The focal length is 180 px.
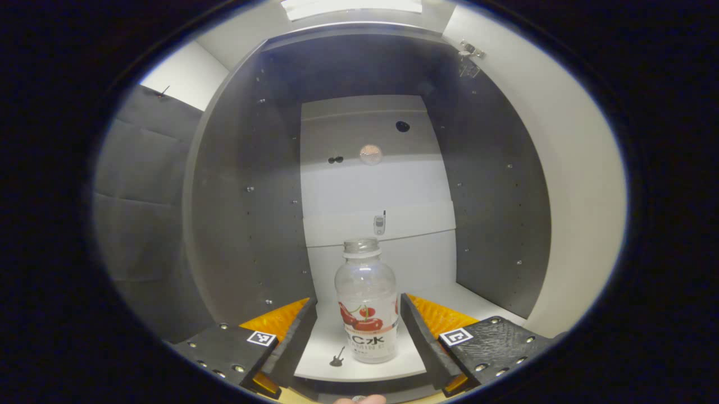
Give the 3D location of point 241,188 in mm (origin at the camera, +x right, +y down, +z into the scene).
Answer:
(-138, -22, 181)

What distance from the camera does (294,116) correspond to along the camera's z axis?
389mm

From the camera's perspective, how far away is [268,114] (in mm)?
246

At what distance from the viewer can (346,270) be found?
0.539 ft

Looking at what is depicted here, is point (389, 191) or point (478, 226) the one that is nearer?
point (478, 226)

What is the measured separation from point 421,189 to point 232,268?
0.410 meters

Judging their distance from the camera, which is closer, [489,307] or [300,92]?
[489,307]

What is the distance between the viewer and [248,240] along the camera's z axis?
18.1 cm

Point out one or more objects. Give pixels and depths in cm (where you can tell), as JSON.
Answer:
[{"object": "bottle", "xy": [365, 306], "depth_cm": 14.7}, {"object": "cabinet shelf", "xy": [359, 367]}]

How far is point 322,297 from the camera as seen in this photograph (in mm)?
389

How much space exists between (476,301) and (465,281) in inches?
3.17

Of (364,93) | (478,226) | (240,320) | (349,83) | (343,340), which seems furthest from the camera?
(364,93)

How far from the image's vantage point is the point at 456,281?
0.384 metres

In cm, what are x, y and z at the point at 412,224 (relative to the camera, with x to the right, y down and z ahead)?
(12.7, 5.3, 40.5)

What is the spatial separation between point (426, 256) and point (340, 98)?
553 millimetres

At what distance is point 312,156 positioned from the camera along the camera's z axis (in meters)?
0.428

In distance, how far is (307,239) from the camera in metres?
0.402

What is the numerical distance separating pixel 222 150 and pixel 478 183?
401 millimetres
